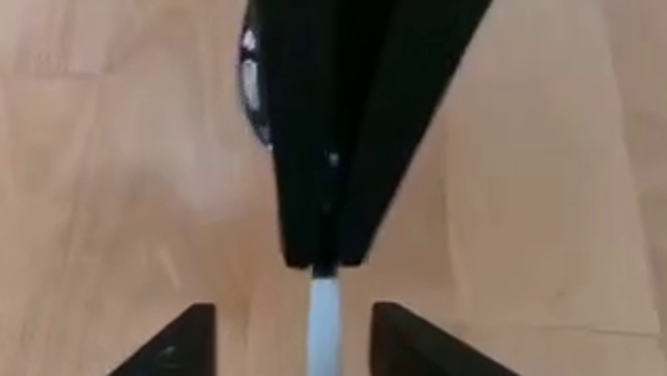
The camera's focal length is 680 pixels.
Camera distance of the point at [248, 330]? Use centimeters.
15.1 centimeters
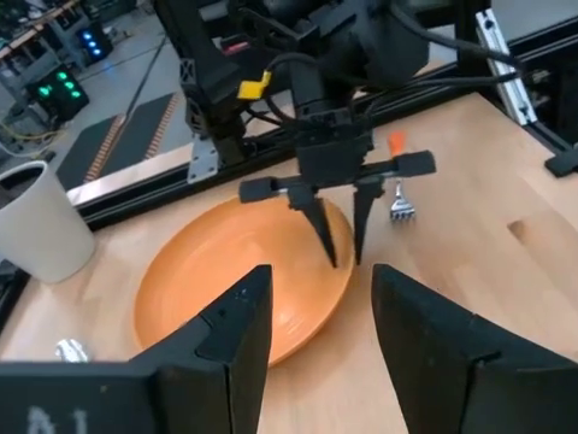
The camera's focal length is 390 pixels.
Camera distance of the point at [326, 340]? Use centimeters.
35.2 centimeters
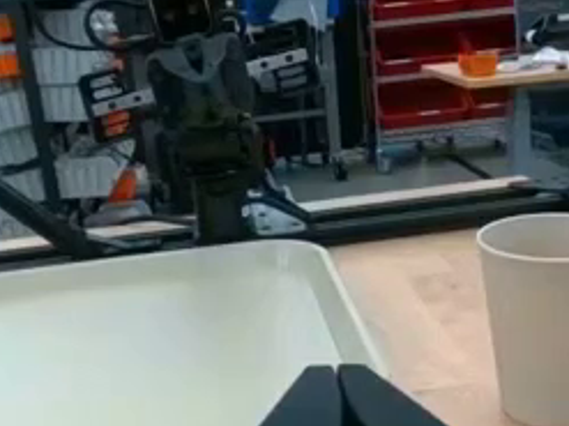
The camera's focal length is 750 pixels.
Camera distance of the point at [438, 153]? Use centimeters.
383.8 centimeters
